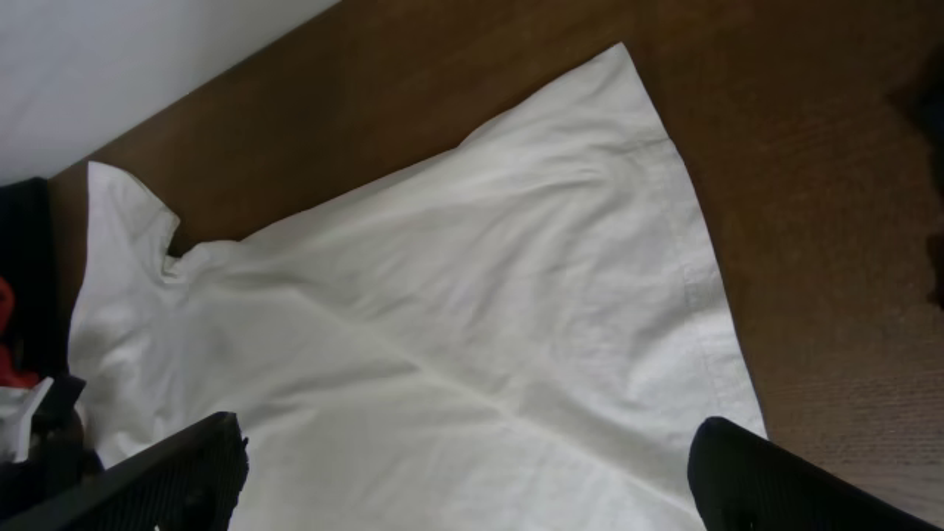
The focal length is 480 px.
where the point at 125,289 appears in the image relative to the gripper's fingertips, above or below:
Above.
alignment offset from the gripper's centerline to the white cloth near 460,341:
1 cm left; 12 cm down.
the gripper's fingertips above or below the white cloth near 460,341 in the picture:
Below.
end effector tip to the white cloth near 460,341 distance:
24 cm.
